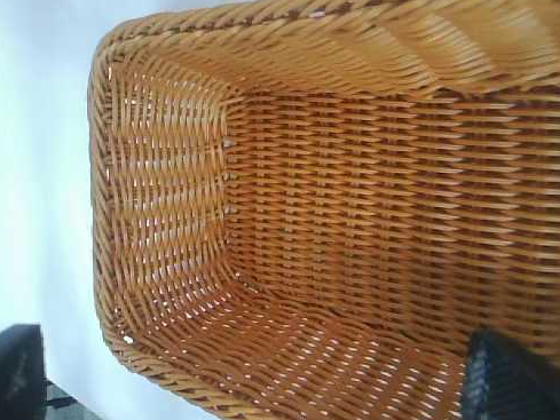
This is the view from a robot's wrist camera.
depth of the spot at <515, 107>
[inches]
10.0in
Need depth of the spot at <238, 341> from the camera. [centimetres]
31.3cm
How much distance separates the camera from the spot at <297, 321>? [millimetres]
326mm
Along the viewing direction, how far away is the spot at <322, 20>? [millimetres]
213mm
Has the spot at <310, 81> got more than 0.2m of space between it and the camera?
Yes
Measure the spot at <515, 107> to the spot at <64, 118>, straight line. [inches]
14.8in
